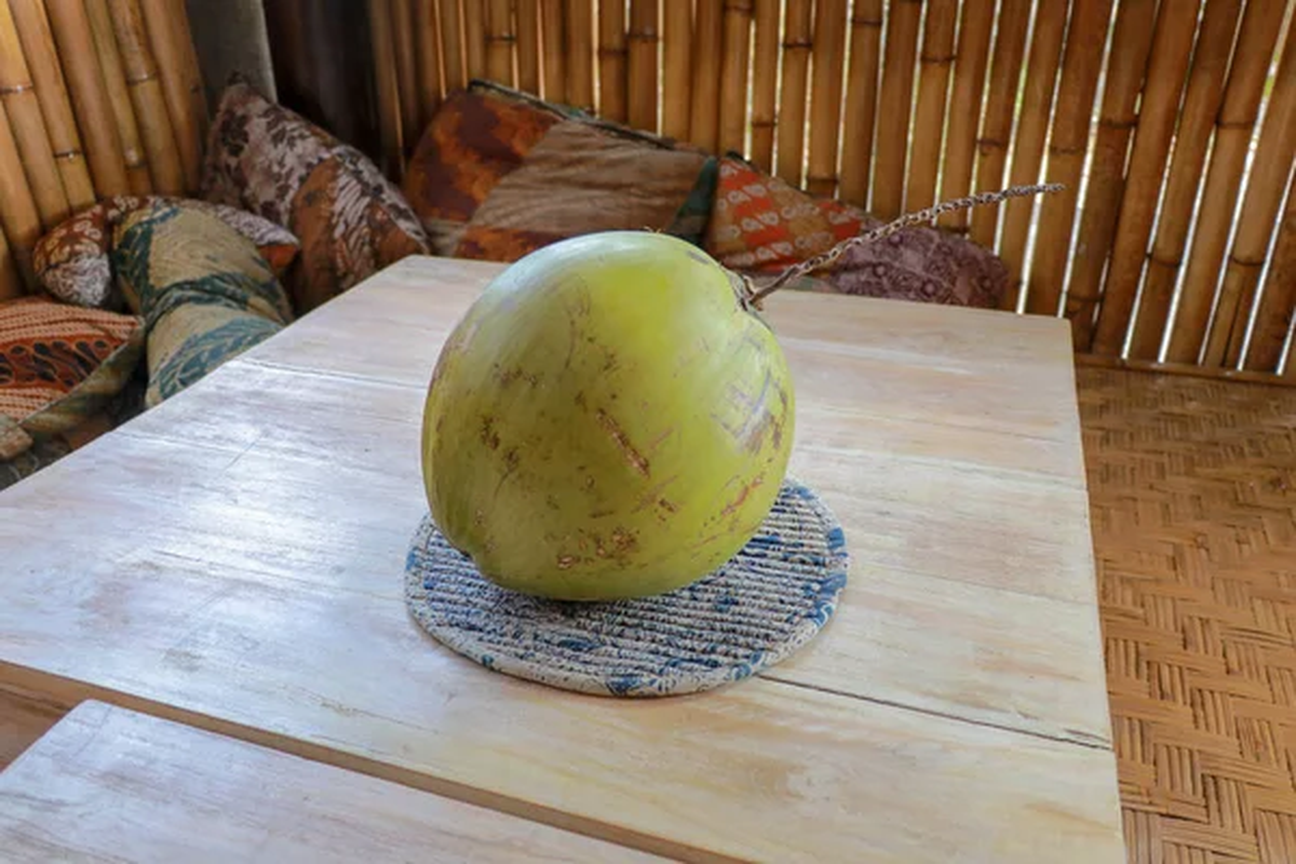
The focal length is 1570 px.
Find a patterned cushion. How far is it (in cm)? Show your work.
Position in the image: (547, 178)
Opposite edges: (409, 169), (713, 186)
Apparent span = √((713 - 409)² + (186 - 169)²) = 304 px
Actual span ≈ 40.0 cm
Depth = focal length × actual span / apparent span = 1570 × 40.0 / 304 = 206.6 cm
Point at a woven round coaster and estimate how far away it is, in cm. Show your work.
Position in the image: (644, 627)
Opposite edges: (428, 631), (839, 592)
Apparent span = √((839 - 428)² + (631 - 592)²) = 413 px
Actual span ≈ 21.5 cm
Depth = focal length × actual span / apparent span = 1570 × 21.5 / 413 = 81.7 cm
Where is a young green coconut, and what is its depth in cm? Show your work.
Position in the image: (614, 415)
Opposite edges: (446, 536), (1059, 186)
Apparent span = √((1059 - 446)² + (536 - 186)²) = 706 px
Actual span ≈ 34.1 cm
Depth = focal length × actual span / apparent span = 1570 × 34.1 / 706 = 75.8 cm
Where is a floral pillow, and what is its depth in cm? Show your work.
Position in the image: (819, 225)
Opposite edges: (713, 210), (1005, 290)
Apparent span = √((1005 - 713)² + (290 - 210)²) = 303 px
Actual span ≈ 37.3 cm
Depth = focal length × actual span / apparent span = 1570 × 37.3 / 303 = 193.3 cm
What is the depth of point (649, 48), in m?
2.06
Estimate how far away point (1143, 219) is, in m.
1.90
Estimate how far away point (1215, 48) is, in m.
1.77
